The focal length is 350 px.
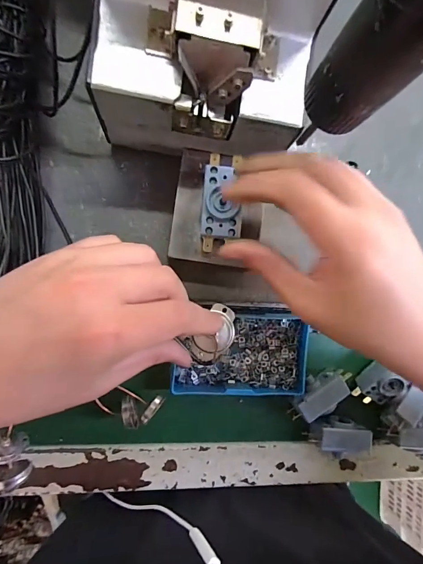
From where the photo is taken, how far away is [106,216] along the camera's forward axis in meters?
0.28

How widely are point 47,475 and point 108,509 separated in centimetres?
6.7

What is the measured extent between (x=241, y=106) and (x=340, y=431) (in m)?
0.27

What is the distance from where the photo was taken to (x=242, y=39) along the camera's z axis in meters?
0.18

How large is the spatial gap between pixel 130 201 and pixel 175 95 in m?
0.10

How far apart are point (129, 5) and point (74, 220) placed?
0.462ft

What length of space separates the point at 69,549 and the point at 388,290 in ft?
0.84

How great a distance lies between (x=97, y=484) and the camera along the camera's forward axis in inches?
11.74

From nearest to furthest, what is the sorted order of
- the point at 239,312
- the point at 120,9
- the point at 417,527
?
the point at 120,9
the point at 239,312
the point at 417,527

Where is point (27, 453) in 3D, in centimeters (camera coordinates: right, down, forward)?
(-14.9, 13.9, 28.4)

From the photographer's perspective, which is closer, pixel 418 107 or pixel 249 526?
pixel 249 526

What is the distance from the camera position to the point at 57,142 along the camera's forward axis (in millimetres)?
272

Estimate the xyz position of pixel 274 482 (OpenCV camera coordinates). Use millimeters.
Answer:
(58, 183, 316)

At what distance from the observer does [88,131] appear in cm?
27.4

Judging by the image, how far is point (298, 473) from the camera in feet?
1.05

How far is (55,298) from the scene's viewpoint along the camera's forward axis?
0.495 feet

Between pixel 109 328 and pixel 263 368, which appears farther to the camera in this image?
pixel 263 368

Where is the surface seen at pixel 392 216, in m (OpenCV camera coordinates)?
(0.093, -0.034, 0.180)

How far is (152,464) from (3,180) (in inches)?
9.93

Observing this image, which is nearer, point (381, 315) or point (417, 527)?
point (381, 315)

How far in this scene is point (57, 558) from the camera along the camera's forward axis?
22.4 cm

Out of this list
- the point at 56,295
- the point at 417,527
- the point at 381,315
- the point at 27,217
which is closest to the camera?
the point at 56,295

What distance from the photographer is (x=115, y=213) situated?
276 mm
